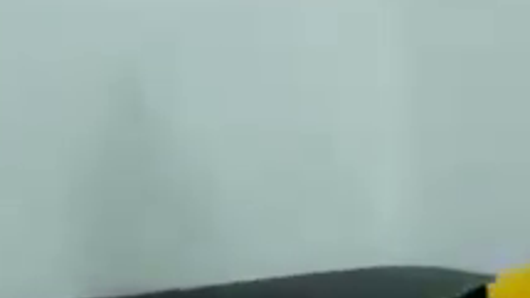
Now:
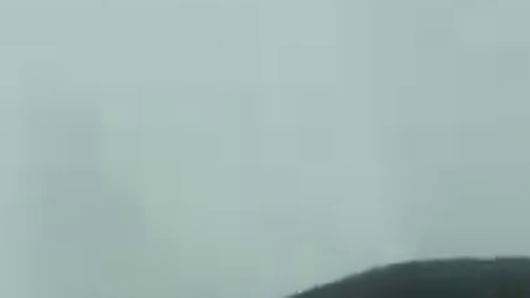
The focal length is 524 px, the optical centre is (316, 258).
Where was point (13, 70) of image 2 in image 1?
[92, 30]
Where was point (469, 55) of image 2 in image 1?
[497, 84]
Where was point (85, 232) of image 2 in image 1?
[130, 180]
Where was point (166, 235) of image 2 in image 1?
[200, 196]
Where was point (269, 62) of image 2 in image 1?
[316, 62]
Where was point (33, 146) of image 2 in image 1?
[99, 99]
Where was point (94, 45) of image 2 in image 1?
[165, 22]
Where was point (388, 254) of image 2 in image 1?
[395, 254]
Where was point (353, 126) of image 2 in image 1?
[382, 132]
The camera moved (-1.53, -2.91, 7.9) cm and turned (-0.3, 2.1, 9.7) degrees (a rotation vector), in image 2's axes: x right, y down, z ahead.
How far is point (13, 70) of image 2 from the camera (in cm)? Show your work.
Same point in image 1: (92, 30)
Lens distortion: too large to triangulate
Depth by eye ≈ 44.8 cm
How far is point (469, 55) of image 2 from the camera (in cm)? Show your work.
Same point in image 1: (497, 84)
Lens distortion: too large to triangulate
Depth by eye ≈ 76.5 cm
